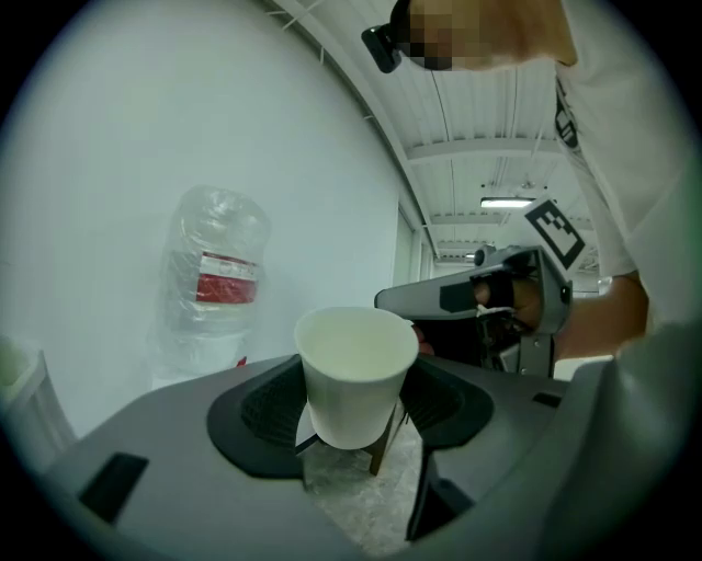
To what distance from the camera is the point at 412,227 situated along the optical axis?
3344 mm

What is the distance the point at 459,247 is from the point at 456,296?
5.502 m

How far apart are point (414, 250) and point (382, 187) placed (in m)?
2.203

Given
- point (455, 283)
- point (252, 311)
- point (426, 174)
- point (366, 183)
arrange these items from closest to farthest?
point (455, 283) → point (252, 311) → point (366, 183) → point (426, 174)

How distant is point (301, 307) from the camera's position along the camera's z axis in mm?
784

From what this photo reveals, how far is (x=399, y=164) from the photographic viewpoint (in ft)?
6.324

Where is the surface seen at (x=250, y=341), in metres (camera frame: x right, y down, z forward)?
(-0.396, 0.243, 0.564)

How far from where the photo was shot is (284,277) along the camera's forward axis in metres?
0.698

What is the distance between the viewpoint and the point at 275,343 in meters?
0.663

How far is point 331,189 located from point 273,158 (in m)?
0.403

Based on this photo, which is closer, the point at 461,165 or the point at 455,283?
the point at 455,283

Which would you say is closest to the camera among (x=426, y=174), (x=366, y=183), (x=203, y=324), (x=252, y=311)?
(x=203, y=324)

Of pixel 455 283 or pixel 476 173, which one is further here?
pixel 476 173

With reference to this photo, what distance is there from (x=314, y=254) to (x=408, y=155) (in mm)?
1808

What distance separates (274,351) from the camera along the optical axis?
657mm

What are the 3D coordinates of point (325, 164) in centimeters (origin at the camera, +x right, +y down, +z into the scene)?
(-15.9, -67.2, 85.1)

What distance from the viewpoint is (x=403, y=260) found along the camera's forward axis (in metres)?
2.905

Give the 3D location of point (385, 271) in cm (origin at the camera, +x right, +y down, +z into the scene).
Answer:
(34.3, -8.3, 169.2)

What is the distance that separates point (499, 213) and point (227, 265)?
410.8 centimetres

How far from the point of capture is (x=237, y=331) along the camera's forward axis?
12.81 inches

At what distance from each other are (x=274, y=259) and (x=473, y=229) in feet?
14.782

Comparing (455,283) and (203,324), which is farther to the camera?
(203,324)

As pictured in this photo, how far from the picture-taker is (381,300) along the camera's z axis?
13.6 cm
